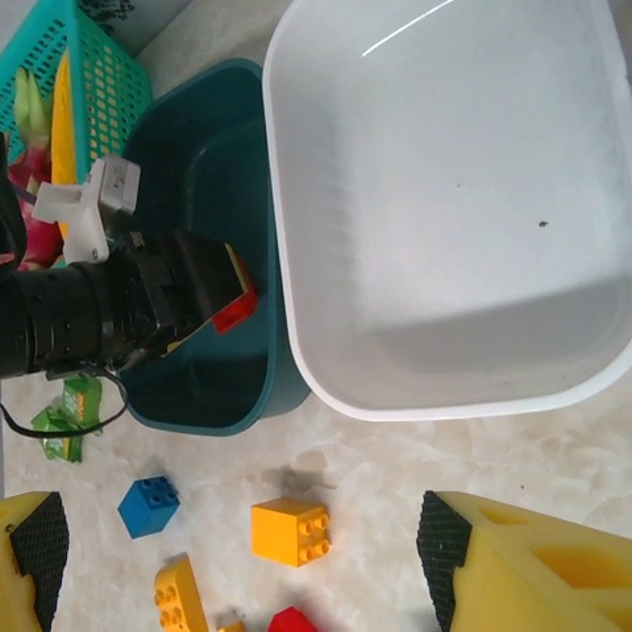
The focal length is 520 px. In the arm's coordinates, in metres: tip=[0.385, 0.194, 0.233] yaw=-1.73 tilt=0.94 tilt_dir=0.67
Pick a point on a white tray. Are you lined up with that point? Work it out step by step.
White tray: pixel (468, 224)
Going straight down, the gripper lands at: (568, 434)
Offset right in the image ≈ -0.040 m
Offset up in the image ≈ 0.112 m
Image right, in the arm's axes = (cos(yaw), sin(yaw)) = (cos(-1.73), sin(-1.73)) = (-0.159, -0.987)
Image up, in the arm's axes = (-sin(yaw), cos(yaw)) = (0.987, -0.159)
Move = offset right × image right + offset up × image up = -0.040 × (-0.159, -0.987) + 0.112 × (0.987, -0.159) = (0.117, 0.022) m
Goal = tip + move = (0.385, 0.194) + (0.117, 0.022) = (0.502, 0.216) m
Distance to move = √(0.117² + 0.022²) = 0.119 m
Lined up (within 0.02 m)? 0.119 ≥ 0.02, so no
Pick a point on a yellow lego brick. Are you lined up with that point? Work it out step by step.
Yellow lego brick: pixel (289, 527)
Going straight down, the gripper lands at: (568, 434)
Offset right in the image ≈ -0.149 m
Offset up in the image ≈ -0.063 m
Image right, in the arm's axes = (cos(yaw), sin(yaw)) = (cos(-1.73), sin(-1.73)) = (-0.159, -0.987)
Image up, in the arm's axes = (-sin(yaw), cos(yaw)) = (0.987, -0.159)
Move = offset right × image right + offset up × image up = -0.149 × (-0.159, -0.987) + (-0.063) × (0.987, -0.159) = (-0.038, 0.157) m
Goal = tip + move = (0.385, 0.194) + (-0.038, 0.157) = (0.347, 0.351) m
Distance to move = √((-0.038)² + 0.157²) = 0.162 m
Lined up (within 0.02 m)? 0.162 ≥ 0.02, so no
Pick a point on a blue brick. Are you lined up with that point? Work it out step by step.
Blue brick: pixel (149, 506)
Going straight down, the gripper lands at: (568, 434)
Offset right in the image ≈ -0.296 m
Offset up in the image ≈ -0.074 m
Image right, in the arm's axes = (cos(yaw), sin(yaw)) = (cos(-1.73), sin(-1.73)) = (-0.159, -0.987)
Image up, in the arm's axes = (-sin(yaw), cos(yaw)) = (0.987, -0.159)
Move = offset right × image right + offset up × image up = -0.296 × (-0.159, -0.987) + (-0.074) × (0.987, -0.159) = (-0.026, 0.304) m
Goal = tip + move = (0.385, 0.194) + (-0.026, 0.304) = (0.359, 0.498) m
Distance to move = √((-0.026)² + 0.304²) = 0.305 m
Lined up (within 0.02 m)? 0.305 ≥ 0.02, so no
